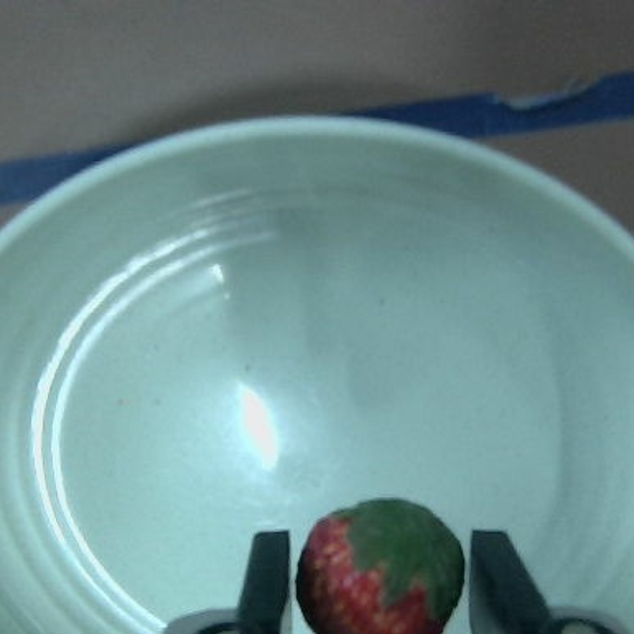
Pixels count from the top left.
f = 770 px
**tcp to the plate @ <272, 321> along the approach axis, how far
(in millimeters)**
37 millimeters or so.

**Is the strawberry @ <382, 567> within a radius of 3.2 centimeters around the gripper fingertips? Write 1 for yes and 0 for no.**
1

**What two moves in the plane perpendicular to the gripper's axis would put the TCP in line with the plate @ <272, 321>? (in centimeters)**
The gripper should go 2.6 centimeters left and 4.9 centimeters up.

